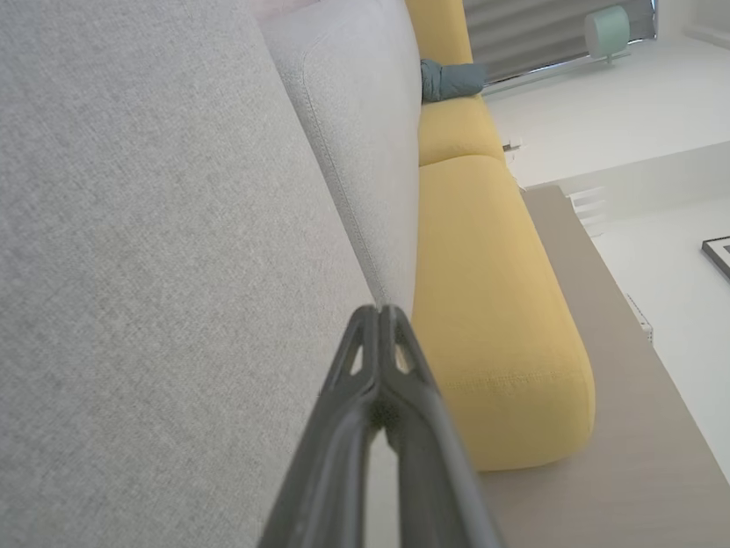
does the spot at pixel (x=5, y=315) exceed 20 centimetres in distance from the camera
No.
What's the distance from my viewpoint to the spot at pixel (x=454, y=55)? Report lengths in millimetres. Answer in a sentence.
Looking through the camera, the spot at pixel (x=454, y=55) is about 2575 millimetres away.
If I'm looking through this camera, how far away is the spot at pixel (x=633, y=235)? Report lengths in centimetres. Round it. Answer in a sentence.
Seen from the camera, the spot at pixel (x=633, y=235) lies at a depth of 188 centimetres.
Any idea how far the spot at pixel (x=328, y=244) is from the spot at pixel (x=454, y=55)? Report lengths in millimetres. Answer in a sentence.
Taking depth into account, the spot at pixel (x=328, y=244) and the spot at pixel (x=454, y=55) are 2600 millimetres apart.
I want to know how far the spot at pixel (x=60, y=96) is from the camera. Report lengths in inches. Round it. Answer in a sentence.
The spot at pixel (x=60, y=96) lies at roughly 6 inches from the camera.
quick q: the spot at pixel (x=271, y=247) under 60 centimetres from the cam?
Yes.
